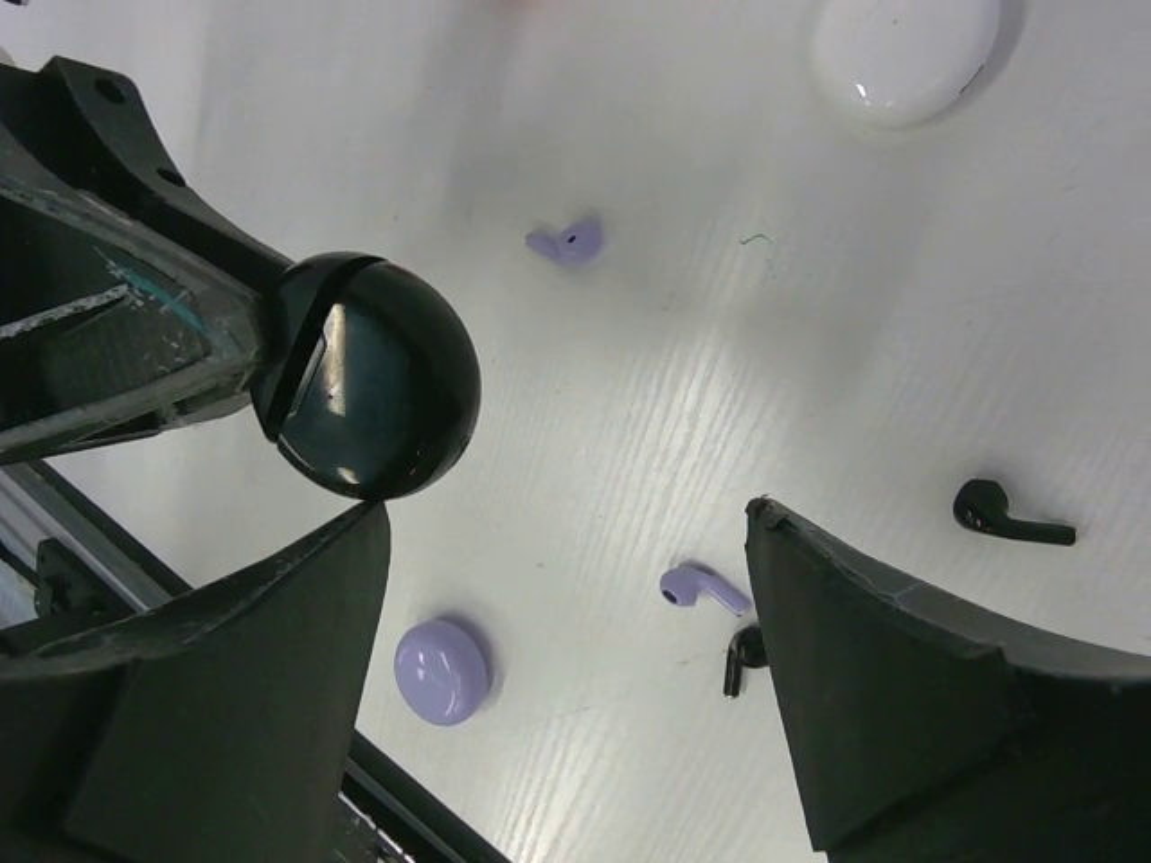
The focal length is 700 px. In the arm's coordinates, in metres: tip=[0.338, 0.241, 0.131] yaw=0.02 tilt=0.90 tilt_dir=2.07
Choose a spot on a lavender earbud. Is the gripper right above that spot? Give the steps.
Lavender earbud: at (578, 243)
Spot straight below the gripper: (736, 447)
Error right in the image ≈ -0.059 m
Error up in the image ≈ 0.074 m
Image right, in the arm's axes = (cos(yaw), sin(yaw)) = (cos(0.02), sin(0.02)) = (1.000, 0.020)
Image up, in the arm's axes = (-sin(yaw), cos(yaw)) = (-0.020, 1.000)
Move = error right × image right + error up × image up = -0.059 × (1.000, 0.020) + 0.074 × (-0.020, 1.000) = (-0.060, 0.073) m
Target = tip + move = (0.338, 0.241) + (-0.060, 0.073) = (0.278, 0.314) m
Distance to move = √((-0.060)² + 0.073²) = 0.094 m
Lined up (within 0.02 m)? 0.094 ≥ 0.02, so no
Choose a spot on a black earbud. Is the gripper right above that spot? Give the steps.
Black earbud: at (981, 504)
Spot straight below the gripper: (736, 447)
Error right in the image ≈ 0.077 m
Error up in the image ≈ -0.011 m
Image right, in the arm's axes = (cos(yaw), sin(yaw)) = (cos(0.02), sin(0.02)) = (1.000, 0.020)
Image up, in the arm's axes = (-sin(yaw), cos(yaw)) = (-0.020, 1.000)
Move = error right × image right + error up × image up = 0.077 × (1.000, 0.020) + (-0.011) × (-0.020, 1.000) = (0.077, -0.009) m
Target = tip + move = (0.338, 0.241) + (0.077, -0.009) = (0.415, 0.232) m
Distance to move = √(0.077² + (-0.009)²) = 0.078 m
Lined up (within 0.02 m)? 0.078 ≥ 0.02, so no
